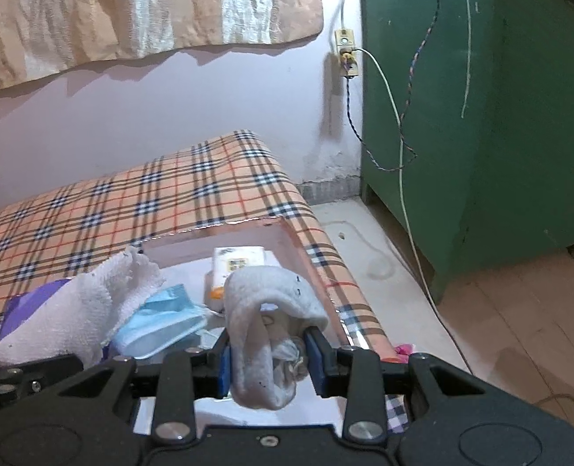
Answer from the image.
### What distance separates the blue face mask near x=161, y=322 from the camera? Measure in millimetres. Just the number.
246

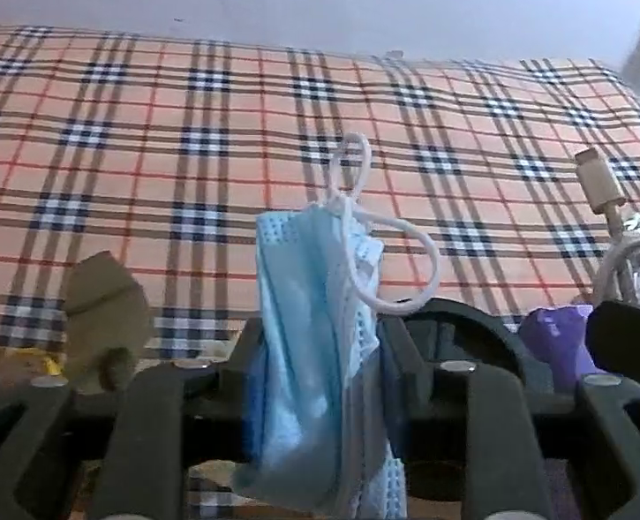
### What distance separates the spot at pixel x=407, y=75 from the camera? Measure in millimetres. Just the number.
654

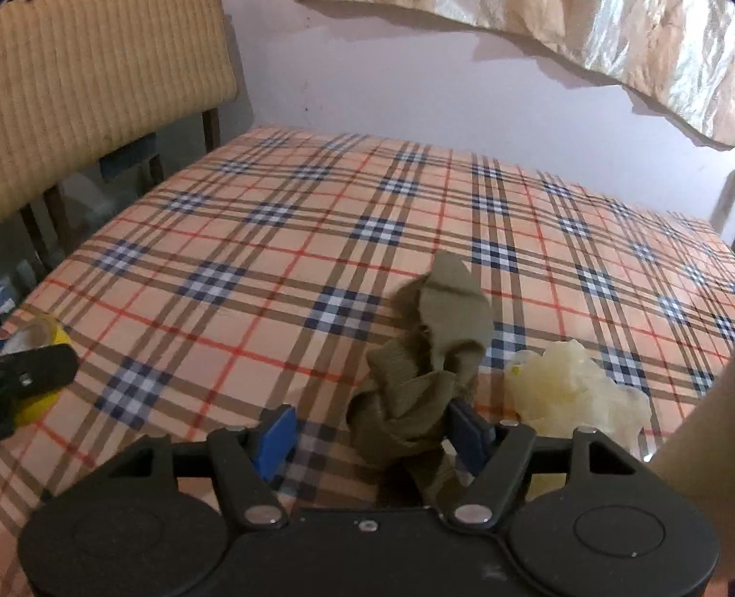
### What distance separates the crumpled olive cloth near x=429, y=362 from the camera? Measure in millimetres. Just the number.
152

